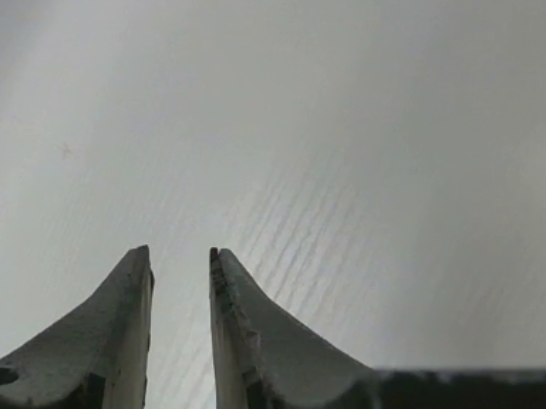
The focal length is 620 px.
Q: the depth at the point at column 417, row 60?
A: About 25.4 cm.
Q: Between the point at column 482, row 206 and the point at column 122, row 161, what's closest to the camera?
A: The point at column 482, row 206.
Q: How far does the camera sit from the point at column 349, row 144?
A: About 25.8 cm.
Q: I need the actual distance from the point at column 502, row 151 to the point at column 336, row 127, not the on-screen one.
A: About 6.3 cm.
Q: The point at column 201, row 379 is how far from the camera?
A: About 26.3 cm.
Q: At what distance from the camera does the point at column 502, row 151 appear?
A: About 23.9 cm.
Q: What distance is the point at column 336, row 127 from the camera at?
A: About 26.0 cm.
